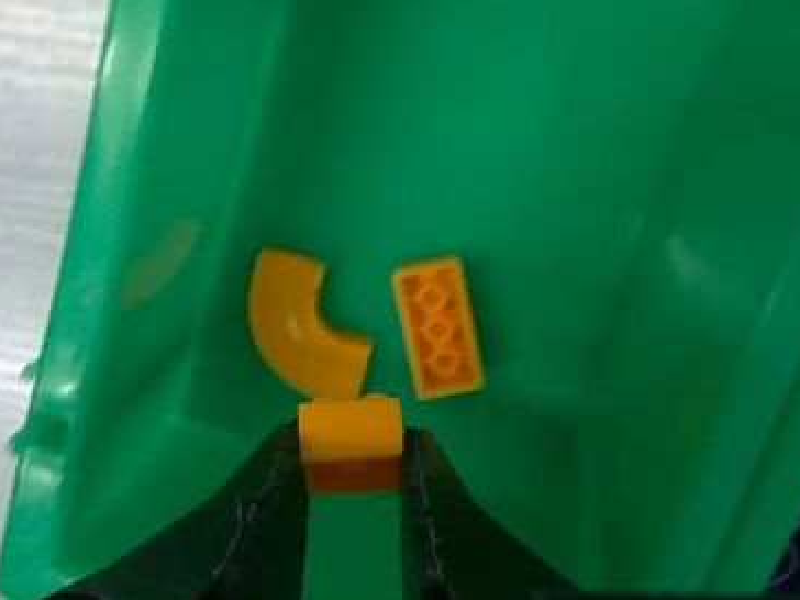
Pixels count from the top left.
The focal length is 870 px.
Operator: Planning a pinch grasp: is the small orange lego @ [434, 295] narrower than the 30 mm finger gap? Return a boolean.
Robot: True
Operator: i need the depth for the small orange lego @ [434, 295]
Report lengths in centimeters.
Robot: It's 21.1 cm away.
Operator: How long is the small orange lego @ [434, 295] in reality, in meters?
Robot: It measures roughly 0.034 m.
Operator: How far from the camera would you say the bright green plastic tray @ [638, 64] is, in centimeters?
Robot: The depth is 20.0 cm.
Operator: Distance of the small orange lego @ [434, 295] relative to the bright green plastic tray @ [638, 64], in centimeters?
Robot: Roughly 7.2 cm.
